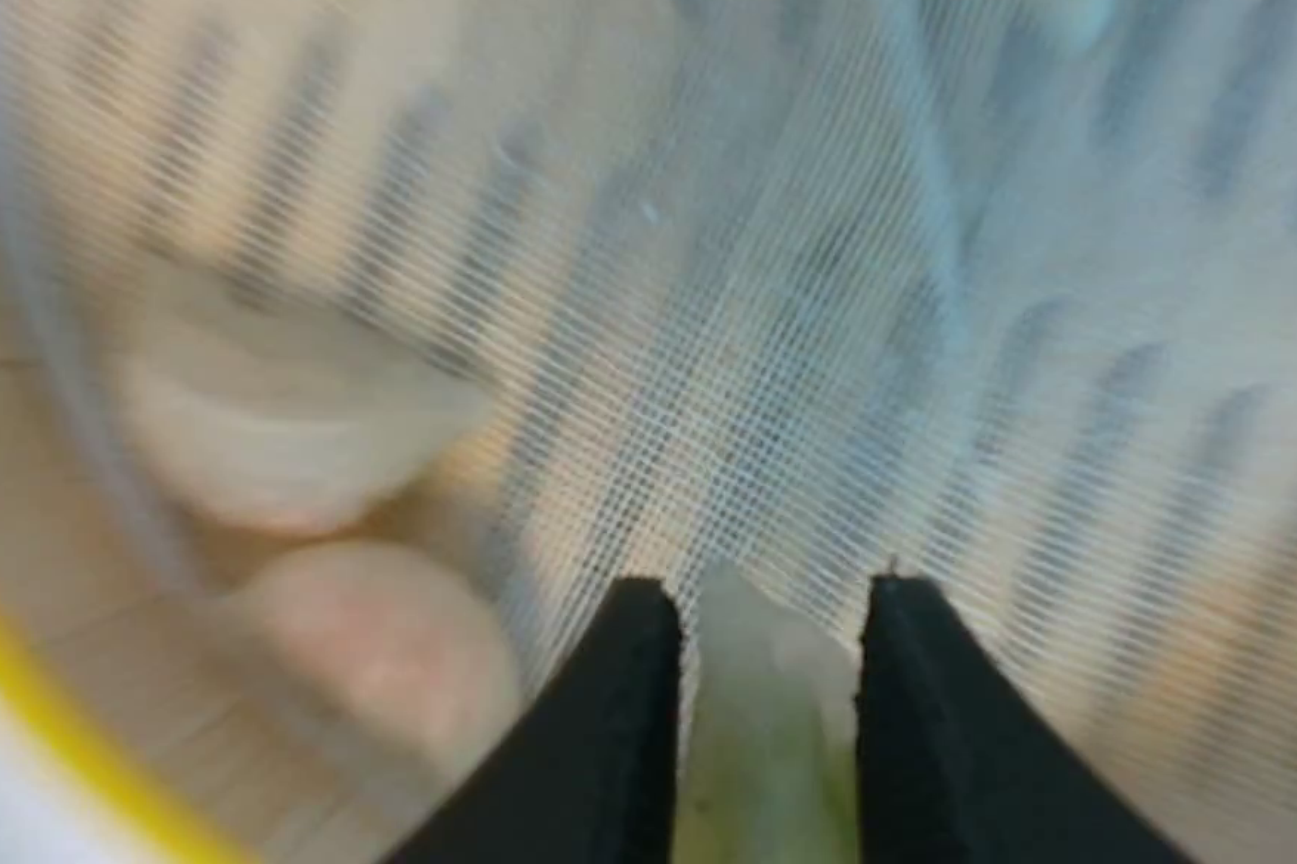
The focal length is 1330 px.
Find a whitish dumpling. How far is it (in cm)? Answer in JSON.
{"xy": [287, 411], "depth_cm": 16.2}
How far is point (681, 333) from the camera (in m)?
0.16
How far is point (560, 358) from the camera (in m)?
0.16
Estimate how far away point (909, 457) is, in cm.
16.0
